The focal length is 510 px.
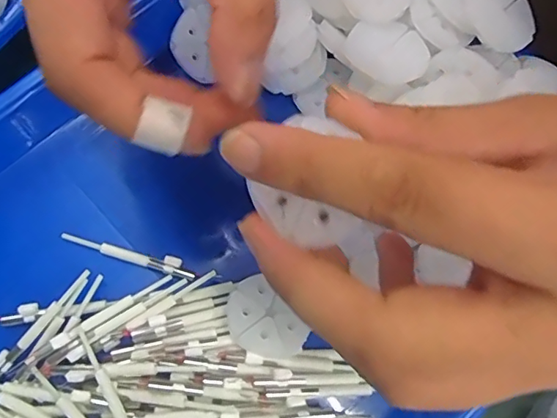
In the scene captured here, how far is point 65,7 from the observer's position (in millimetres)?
141

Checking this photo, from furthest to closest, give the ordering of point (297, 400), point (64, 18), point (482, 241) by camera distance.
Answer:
point (297, 400), point (64, 18), point (482, 241)

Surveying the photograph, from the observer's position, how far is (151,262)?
0.236 meters

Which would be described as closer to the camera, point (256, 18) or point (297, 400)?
point (256, 18)

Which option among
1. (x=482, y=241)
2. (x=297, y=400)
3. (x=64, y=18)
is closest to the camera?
(x=482, y=241)

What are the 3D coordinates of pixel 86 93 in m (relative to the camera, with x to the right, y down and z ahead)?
(-0.057, -0.034, 0.147)

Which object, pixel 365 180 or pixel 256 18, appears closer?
pixel 365 180

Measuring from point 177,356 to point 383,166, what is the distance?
14.0cm

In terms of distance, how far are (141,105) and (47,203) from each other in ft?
0.399

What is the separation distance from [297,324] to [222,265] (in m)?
0.045

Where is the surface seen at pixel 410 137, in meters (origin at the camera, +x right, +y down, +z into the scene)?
(0.038, -0.020, 0.148)

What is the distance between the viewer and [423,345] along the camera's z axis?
13.0 cm

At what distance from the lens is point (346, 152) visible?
0.126 meters

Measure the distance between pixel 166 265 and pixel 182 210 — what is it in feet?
0.094

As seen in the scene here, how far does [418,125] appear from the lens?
0.149 m

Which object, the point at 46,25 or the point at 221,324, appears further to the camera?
the point at 221,324

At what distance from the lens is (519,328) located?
0.125 meters

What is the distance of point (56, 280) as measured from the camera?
23.1cm

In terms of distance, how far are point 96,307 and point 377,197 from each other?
158 mm

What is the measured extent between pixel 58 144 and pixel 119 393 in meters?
0.128

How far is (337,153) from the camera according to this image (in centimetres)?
12.6

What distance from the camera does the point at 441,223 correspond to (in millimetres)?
120

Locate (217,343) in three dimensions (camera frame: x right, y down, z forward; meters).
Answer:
(-0.027, 0.060, 0.224)
